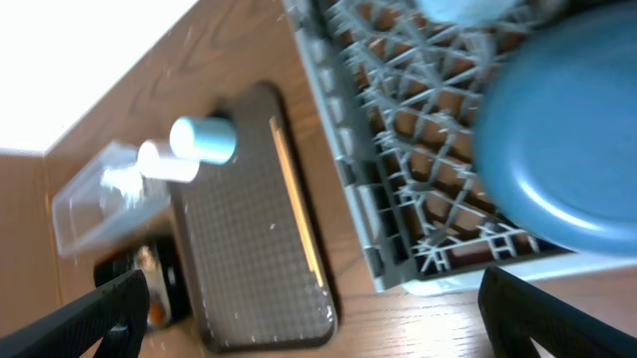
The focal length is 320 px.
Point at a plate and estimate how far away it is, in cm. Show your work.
Pixel: (566, 149)
Edge pixels: (555, 26), (555, 244)
Apparent size = 244 - 26 = 218 px
Real size ≈ 16.9 cm
Depth = focal length × real size / apparent size = 320 × 16.9 / 218 = 24.8 cm
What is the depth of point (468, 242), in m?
0.35
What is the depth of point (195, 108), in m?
0.62
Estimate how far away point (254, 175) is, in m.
0.53
